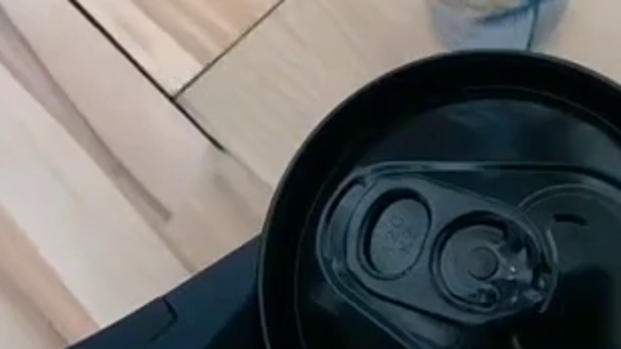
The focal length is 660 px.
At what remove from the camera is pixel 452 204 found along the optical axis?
7.8 cm

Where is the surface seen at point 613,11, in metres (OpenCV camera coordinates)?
(0.125, -0.067, 0.251)

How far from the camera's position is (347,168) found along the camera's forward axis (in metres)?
0.085

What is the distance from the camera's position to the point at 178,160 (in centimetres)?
33.0

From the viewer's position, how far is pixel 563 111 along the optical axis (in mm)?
78

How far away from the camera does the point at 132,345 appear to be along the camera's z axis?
69 millimetres

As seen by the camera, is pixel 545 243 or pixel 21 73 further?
pixel 21 73

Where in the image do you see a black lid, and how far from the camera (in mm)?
(494, 267), 75 mm

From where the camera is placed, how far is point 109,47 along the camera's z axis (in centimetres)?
36.4

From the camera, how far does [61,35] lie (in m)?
0.374

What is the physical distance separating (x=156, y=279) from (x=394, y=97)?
247 millimetres

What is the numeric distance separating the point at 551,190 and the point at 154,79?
29.9cm

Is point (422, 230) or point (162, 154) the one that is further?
point (162, 154)

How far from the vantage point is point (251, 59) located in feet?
0.935

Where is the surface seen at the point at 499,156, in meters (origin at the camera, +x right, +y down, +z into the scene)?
(0.023, -0.002, 0.079)

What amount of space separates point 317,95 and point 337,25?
0.034 m

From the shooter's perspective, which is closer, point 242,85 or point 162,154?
point 242,85
